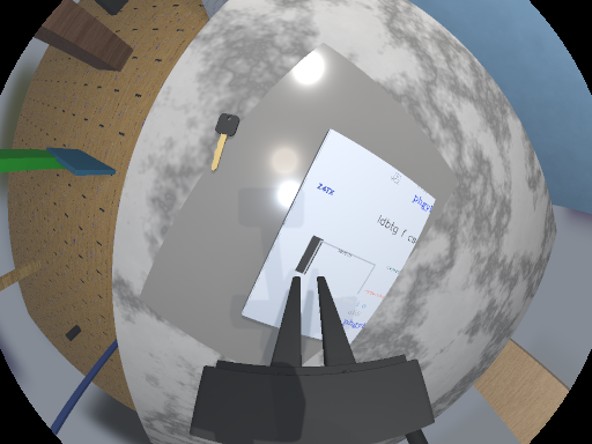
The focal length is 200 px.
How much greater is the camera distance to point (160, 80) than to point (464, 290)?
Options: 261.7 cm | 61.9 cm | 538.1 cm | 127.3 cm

61.9 cm

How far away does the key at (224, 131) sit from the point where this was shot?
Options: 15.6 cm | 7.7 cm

15.6 cm

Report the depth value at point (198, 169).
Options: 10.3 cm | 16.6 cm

16.6 cm

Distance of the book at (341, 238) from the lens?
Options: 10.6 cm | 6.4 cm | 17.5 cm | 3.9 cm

17.5 cm

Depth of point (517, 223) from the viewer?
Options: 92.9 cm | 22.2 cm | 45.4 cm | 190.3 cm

22.2 cm

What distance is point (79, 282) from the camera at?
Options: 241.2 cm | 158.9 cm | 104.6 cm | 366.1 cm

104.6 cm

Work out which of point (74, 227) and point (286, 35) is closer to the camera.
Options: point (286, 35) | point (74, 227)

point (286, 35)

